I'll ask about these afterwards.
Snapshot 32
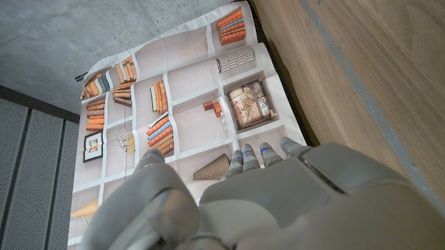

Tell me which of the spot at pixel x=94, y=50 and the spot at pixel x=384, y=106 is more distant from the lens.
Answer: the spot at pixel x=94, y=50
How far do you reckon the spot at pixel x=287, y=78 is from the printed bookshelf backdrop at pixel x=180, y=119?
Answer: about 15.5 inches
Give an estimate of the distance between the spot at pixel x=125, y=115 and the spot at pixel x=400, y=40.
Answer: about 28.8 inches
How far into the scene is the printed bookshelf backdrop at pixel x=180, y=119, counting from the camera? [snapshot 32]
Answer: about 21.6 inches
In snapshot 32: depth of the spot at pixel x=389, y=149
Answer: about 8.4 inches
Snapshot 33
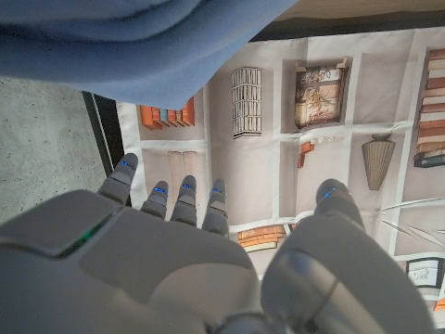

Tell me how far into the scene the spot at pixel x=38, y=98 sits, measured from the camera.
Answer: about 19.5 inches
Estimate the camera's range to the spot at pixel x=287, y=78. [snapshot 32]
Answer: about 20.7 inches
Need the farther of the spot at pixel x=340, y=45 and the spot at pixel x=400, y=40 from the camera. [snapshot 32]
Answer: the spot at pixel x=340, y=45
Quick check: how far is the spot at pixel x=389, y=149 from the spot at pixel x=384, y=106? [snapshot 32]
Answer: about 2.2 inches
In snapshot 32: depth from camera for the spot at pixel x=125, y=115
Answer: about 24.2 inches
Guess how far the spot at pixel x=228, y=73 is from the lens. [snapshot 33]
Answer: about 17.6 inches
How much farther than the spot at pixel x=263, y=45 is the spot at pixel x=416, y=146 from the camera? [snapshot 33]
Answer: about 3.7 inches
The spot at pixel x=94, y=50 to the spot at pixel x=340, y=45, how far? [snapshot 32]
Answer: about 46.5 inches
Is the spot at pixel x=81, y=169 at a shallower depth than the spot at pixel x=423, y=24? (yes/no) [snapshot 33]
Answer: no
